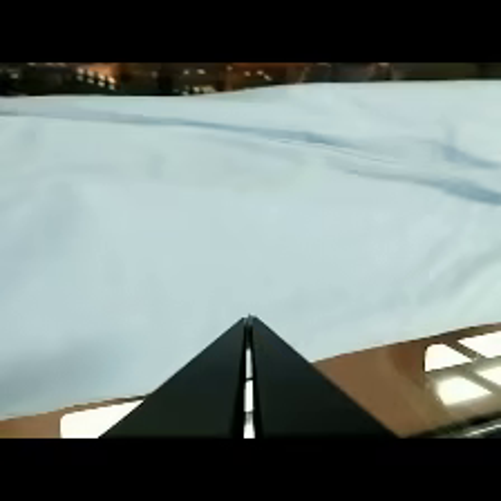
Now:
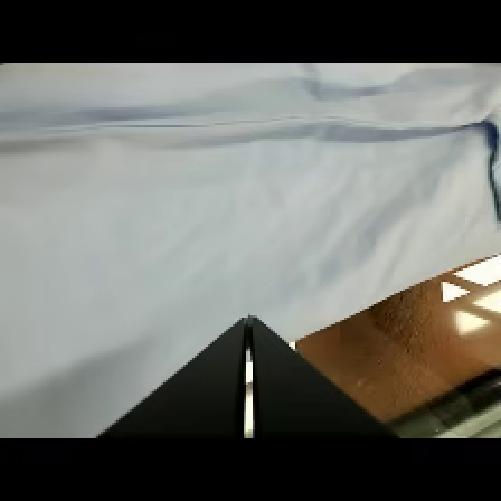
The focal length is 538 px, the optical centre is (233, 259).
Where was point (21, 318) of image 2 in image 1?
[216, 276]
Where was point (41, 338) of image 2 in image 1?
[224, 295]
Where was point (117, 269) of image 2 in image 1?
[289, 253]
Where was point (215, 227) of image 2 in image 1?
[363, 236]
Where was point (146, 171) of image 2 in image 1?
[328, 181]
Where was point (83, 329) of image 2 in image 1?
[254, 295]
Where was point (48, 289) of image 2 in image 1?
[240, 257]
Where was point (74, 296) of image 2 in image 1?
[255, 267]
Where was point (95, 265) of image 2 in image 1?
[275, 246]
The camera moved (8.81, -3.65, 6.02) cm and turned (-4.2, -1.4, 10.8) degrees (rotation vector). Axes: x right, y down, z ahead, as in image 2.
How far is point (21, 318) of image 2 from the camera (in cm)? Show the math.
In image 1: (216, 276)
Lens distortion: small
With the camera's turn undone = (216, 276) rotated by (4.2, 1.4, -10.8) degrees = (229, 238)
Parallax in x = 229 - 21 = 208 px
Pixels from centre = 229 - 233 = -4 px
Depth = (focal length * move right - pixels from centre * move ahead) / parallax = (538 * 8.81 - (-4) * 6.02) / 208 = (4739.78 - (-24.08)) / 208 = 4763.86 / 208 = 22.9 cm
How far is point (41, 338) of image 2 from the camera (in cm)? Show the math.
In image 1: (224, 295)
Lens distortion: small
With the camera's turn undone = (224, 295) rotated by (4.2, 1.4, -10.8) degrees = (240, 256)
Parallax in x = 240 - 41 = 199 px
Pixels from centre = 240 - 233 = 7 px
Depth = (focal length * move right - pixels from centre * move ahead) / parallax = (538 * 8.81 - 7 * 6.02) / 199 = (4739.78 - 42.14) / 199 = 4697.64 / 199 = 23.6 cm
